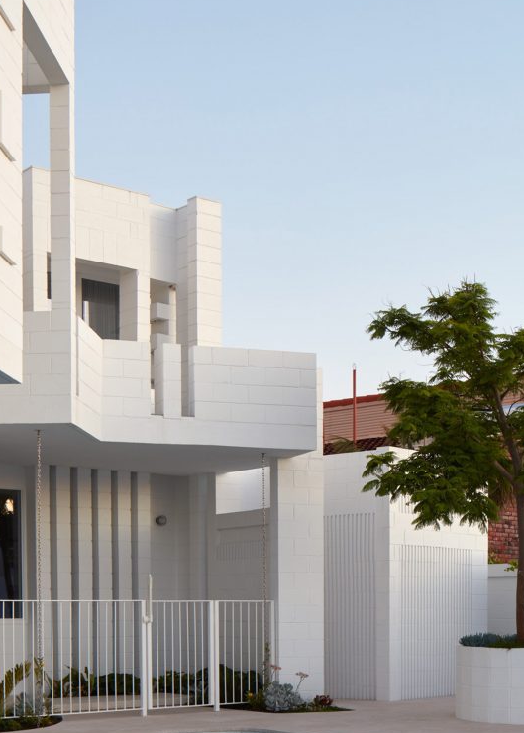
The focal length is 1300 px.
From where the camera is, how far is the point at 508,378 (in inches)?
649

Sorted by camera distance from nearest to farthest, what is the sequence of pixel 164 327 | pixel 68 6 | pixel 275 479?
pixel 68 6
pixel 275 479
pixel 164 327

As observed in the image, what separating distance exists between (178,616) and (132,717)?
441cm

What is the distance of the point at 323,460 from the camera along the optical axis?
766 inches

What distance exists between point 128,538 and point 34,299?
16.5 ft

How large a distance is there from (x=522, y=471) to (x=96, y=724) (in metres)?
6.17

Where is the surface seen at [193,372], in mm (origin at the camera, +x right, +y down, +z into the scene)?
(-919, 87, 17440)

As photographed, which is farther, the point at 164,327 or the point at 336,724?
the point at 164,327

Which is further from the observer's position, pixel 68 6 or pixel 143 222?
pixel 143 222

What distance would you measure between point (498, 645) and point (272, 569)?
11.5ft

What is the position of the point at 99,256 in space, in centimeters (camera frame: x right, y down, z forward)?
(-263, -178, 2092)

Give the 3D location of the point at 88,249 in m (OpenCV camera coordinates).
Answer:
(-2.78, -1.88, 20.78)

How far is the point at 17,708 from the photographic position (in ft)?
52.2

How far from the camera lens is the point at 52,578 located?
19832 mm

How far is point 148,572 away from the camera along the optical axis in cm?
2103

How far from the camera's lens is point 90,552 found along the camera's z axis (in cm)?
2045

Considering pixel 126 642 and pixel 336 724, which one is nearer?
pixel 336 724

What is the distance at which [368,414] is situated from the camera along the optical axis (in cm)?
3483

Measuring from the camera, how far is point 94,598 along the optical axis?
20504 millimetres

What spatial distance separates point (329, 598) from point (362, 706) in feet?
6.61

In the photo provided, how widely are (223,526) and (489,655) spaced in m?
5.95

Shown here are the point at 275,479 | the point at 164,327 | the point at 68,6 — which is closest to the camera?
the point at 68,6

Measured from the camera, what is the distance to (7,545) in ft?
64.2
